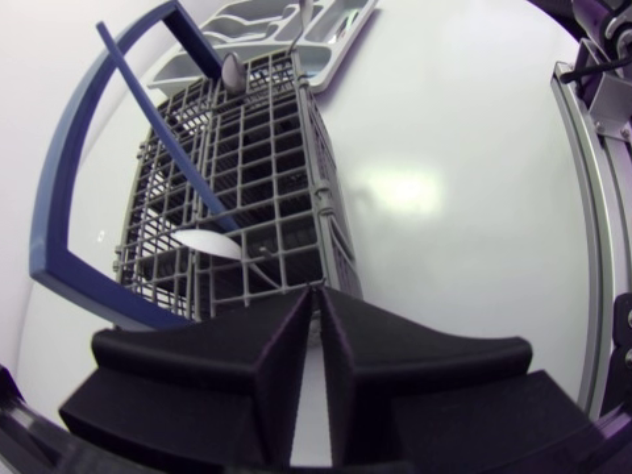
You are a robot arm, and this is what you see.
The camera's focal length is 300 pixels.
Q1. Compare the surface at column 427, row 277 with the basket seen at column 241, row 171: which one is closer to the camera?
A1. The basket seen at column 241, row 171.

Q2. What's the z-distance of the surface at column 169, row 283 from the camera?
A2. About 16.2 cm.

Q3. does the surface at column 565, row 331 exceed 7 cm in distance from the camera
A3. Yes.

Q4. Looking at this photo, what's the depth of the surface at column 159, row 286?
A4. About 16.2 cm.

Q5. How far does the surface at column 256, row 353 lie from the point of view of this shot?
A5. About 4.8 cm.

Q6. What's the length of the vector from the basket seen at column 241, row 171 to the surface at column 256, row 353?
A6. About 13.6 cm.

